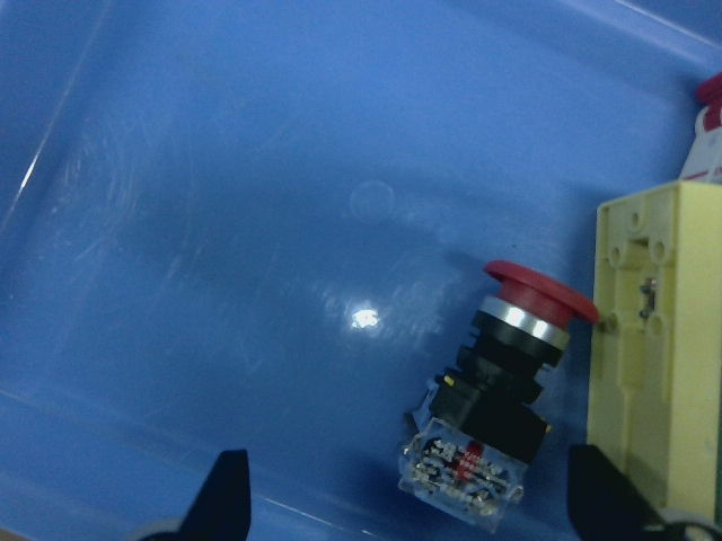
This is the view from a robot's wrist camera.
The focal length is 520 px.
[INFO] pixel (234, 163) range from camera: 18.3cm
[INFO] 3D dist pixel (234, 163) to pixel (405, 496): 13.1cm
[INFO] depth to pixel (102, 91): 18.1cm
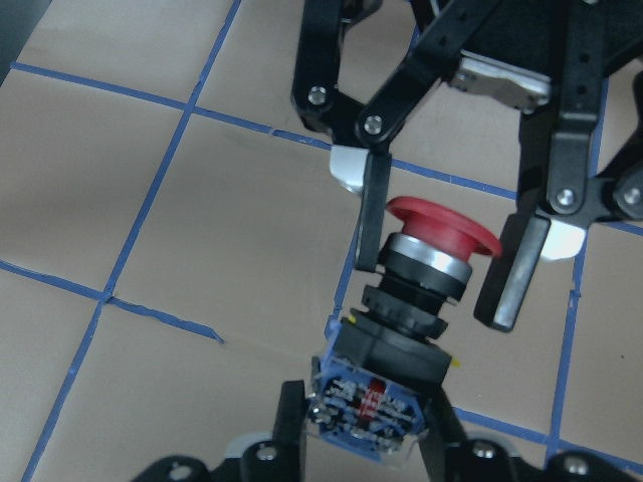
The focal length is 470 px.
[INFO] pixel (306, 22) range from camera: 15.2cm
[INFO] 3D dist pixel (4, 303) to pixel (306, 22): 50.3cm
[INFO] depth to pixel (379, 133): 14.8cm
